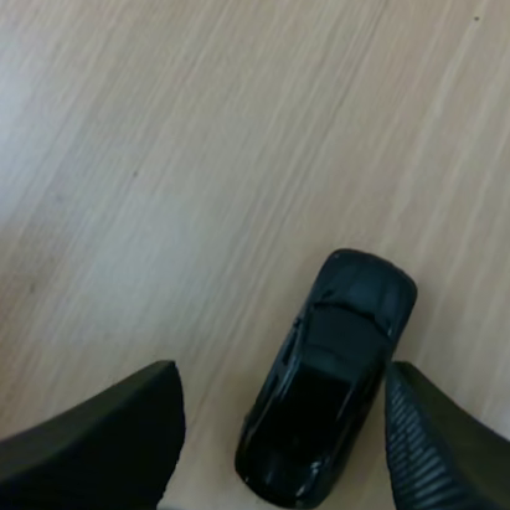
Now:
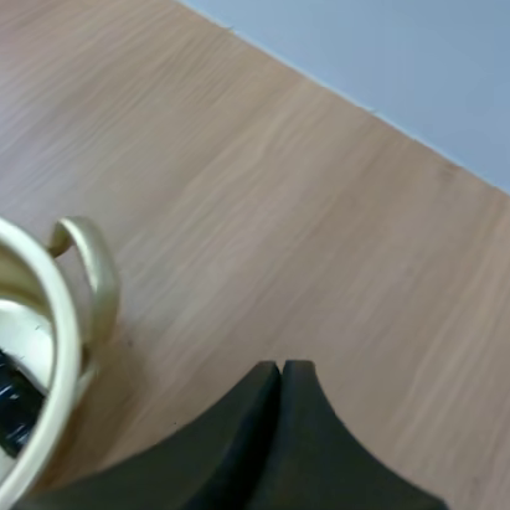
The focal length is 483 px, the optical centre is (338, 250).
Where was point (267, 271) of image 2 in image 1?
[93, 61]
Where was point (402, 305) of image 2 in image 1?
[354, 58]
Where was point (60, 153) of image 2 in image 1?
out of view
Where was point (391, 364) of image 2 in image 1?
[350, 170]
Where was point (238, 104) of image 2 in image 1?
out of view
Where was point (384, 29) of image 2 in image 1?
out of view
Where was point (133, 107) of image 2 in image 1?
out of view
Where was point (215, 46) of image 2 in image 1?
out of view
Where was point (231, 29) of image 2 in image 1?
out of view
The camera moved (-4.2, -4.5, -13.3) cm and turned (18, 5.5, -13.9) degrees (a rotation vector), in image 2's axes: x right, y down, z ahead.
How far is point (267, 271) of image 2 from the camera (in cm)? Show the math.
In image 1: (93, 61)
Lens distortion: small
Corrected for the turn = (93, 61) rotated by (-18, -5.5, 13.9) degrees = (90, 160)
Shift in x = 90 − 267 = -177 px
Pixels from centre = 90 − 338 = -248 px
Depth = (focal length × move right − pixels from centre × move ahead) ÷ shift = (483 × (-4.2) − (-248) × (-13.3)) ÷ (-177) = (-2028.6 − 3298.4) ÷ (-177) = -5327 ÷ (-177) = 30.1 cm
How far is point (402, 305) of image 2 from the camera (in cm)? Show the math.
In image 1: (354, 58)
Lens distortion: small
Corrected for the turn = (354, 58) rotated by (-18, -5.5, 13.9) degrees = (333, 221)
Shift in y = 221 − 305 = -84 px
Pixels from centre = 221 − 250 = -29 px
Depth = (focal length × move down − pixels from centre × move ahead) ÷ shift = (483 × (-4.5) − (-29) × (-13.3)) ÷ (-84) = (-2173.5 − 385.7) ÷ (-84) = -2559.2 ÷ (-84) = 30.5 cm
